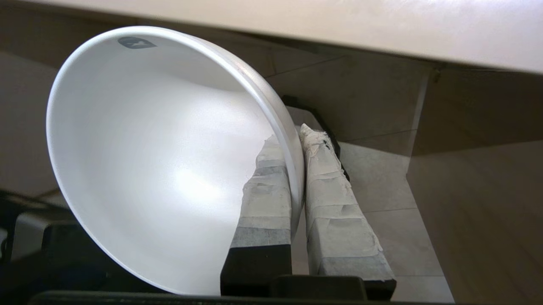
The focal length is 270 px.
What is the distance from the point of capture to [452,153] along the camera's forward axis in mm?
634

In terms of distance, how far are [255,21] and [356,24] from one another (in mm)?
77

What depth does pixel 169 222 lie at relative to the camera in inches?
6.52

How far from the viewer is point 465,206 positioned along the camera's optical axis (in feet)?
1.700

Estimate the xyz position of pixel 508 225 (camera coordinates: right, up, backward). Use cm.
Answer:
(33.2, -10.4, -38.1)

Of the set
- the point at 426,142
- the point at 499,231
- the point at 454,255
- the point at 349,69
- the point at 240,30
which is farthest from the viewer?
the point at 349,69

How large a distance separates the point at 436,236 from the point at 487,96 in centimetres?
33.5

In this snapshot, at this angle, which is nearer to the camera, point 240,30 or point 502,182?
point 240,30

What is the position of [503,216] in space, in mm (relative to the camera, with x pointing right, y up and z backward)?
(338, -94, -396)

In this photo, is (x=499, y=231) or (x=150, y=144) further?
(x=499, y=231)

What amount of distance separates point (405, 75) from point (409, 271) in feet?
2.764

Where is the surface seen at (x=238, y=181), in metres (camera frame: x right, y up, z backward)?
(-0.022, -0.018, -0.171)

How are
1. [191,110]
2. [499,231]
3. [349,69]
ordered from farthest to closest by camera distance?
[349,69], [499,231], [191,110]

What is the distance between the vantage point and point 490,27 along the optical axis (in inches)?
6.96

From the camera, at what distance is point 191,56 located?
129 millimetres

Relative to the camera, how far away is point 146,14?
23.7 cm

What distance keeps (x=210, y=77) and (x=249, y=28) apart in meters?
0.095

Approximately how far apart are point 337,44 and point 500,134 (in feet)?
1.313

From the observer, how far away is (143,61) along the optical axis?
0.424ft

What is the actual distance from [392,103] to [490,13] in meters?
0.926

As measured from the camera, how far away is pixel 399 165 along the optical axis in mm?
1093

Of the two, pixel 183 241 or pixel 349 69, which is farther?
pixel 349 69

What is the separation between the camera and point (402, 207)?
113.4cm
